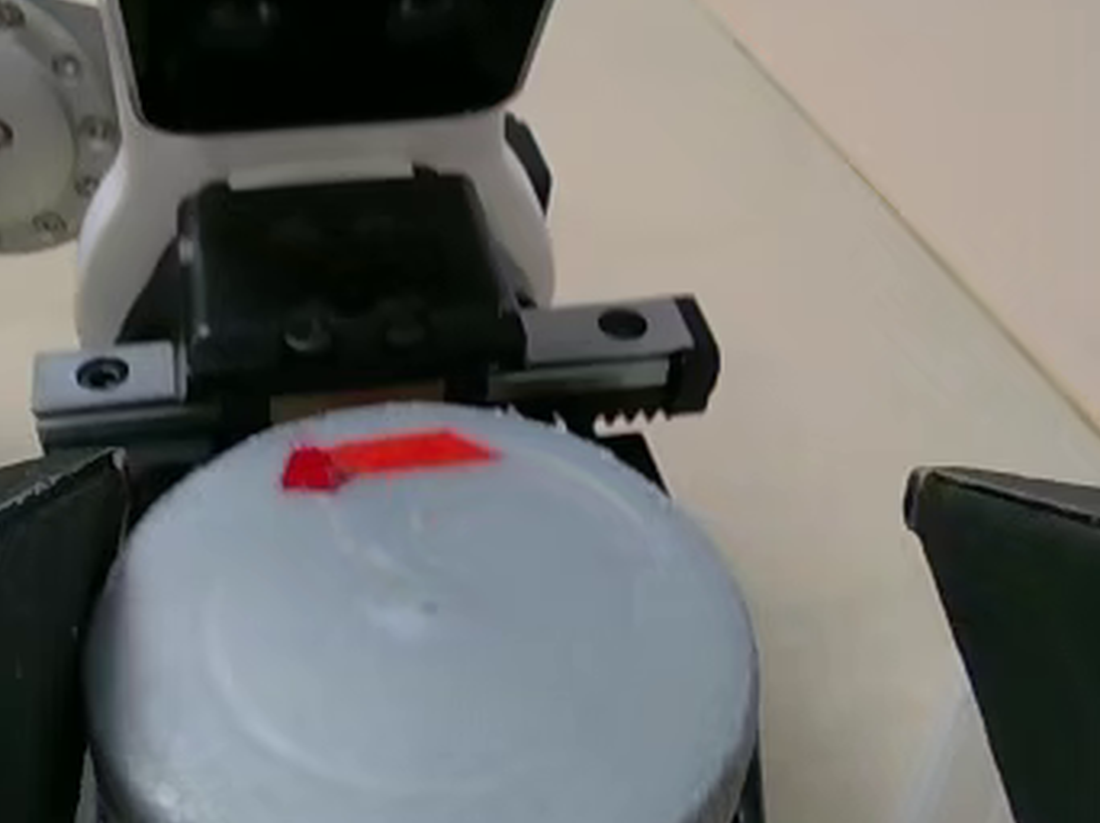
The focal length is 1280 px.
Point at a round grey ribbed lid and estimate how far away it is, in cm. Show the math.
Location: (419, 721)
Opposite edges: (87, 659), (751, 737)
Size in the image = √((751 - 87)² + (737 - 659)²) = 669 px
True size ≈ 4.5 cm
Distance = focal length · true size / size in the image = 1280 · 4.5 / 669 = 8.6 cm
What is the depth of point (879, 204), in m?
0.505
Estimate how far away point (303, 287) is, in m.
0.140
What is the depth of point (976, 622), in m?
0.093
